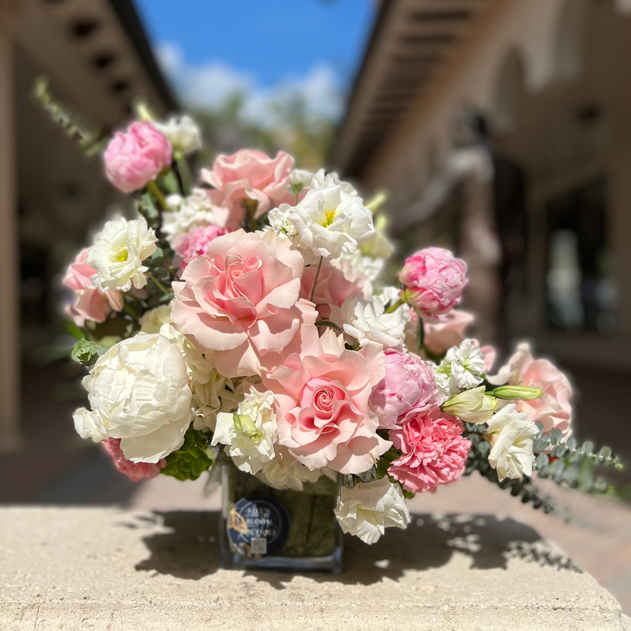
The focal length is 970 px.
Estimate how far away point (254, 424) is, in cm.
79.6
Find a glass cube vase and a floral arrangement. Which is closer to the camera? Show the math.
Glass cube vase: at (278, 525), depth ≈ 92.4 cm
Floral arrangement: at (298, 342), depth ≈ 82.7 cm
Depths: 82.7 < 92.4
Closer: floral arrangement
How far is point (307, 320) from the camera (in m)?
0.828
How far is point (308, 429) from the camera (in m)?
0.795
